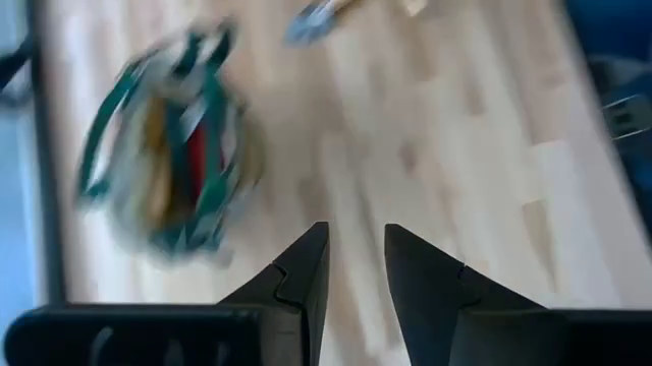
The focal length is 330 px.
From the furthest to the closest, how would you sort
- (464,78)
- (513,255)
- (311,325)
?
(464,78) → (513,255) → (311,325)

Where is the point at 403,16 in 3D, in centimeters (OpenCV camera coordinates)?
(10.8, -24.1, 46.6)

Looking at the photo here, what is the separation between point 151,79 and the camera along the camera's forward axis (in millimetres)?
325

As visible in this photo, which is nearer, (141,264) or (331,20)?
(141,264)

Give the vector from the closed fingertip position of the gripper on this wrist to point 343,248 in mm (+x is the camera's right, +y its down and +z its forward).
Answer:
(10, 60, 309)

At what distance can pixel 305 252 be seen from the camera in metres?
0.082

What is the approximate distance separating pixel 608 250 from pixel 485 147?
19.2 cm

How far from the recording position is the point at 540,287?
0.398m

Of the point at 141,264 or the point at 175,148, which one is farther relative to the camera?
the point at 141,264

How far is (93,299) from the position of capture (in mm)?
423

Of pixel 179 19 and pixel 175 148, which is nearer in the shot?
pixel 175 148

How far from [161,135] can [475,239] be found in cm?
37.6

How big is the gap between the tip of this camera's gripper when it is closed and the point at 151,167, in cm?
27.7

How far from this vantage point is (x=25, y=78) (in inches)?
18.26

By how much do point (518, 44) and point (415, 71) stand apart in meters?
0.147

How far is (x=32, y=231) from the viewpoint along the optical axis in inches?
17.11

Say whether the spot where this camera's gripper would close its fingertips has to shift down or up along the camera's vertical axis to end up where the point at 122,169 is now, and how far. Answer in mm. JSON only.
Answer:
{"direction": "up", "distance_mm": 36}

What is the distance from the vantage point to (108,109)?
32.1 cm

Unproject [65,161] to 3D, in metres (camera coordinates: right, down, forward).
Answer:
(-0.367, -0.035, 0.456)

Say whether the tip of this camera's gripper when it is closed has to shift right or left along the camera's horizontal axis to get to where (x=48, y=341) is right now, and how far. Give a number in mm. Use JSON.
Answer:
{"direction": "left", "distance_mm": 40}

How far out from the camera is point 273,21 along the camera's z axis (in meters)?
0.476

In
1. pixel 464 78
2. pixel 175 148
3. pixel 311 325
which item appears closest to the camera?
pixel 311 325

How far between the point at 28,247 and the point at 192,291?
0.229m

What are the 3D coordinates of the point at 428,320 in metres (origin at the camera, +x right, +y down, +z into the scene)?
(0.022, 0.030, 0.073)

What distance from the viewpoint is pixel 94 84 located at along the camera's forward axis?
0.474 meters

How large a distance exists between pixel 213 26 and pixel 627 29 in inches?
22.53

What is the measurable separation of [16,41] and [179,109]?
1.159 ft
